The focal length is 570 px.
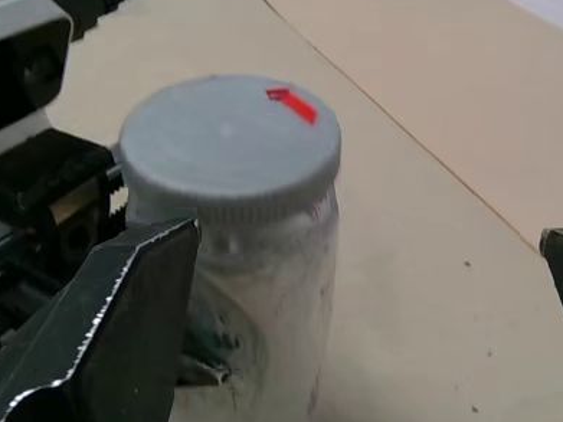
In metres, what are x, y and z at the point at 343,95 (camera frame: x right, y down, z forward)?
(0.055, -0.102, 0.496)

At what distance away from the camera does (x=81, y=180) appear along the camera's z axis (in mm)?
183

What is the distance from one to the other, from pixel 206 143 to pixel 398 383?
0.18 m

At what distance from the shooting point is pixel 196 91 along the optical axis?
16.4cm

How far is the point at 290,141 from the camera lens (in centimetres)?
14.1

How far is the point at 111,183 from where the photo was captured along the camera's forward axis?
0.631ft

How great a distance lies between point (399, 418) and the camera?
0.26 metres

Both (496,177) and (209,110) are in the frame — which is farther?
(496,177)

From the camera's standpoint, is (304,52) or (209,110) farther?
(304,52)

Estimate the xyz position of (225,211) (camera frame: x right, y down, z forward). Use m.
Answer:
(-0.012, 0.000, 0.128)

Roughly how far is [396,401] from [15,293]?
173 mm

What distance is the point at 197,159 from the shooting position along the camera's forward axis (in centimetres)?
13.7

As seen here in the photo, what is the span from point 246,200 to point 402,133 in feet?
1.15

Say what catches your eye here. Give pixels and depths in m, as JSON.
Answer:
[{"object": "lid", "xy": [229, 146], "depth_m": 0.140}]

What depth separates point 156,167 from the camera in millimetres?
136

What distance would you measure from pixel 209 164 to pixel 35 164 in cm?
7.5

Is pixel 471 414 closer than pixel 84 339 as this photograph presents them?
No

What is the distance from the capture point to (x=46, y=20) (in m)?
0.16
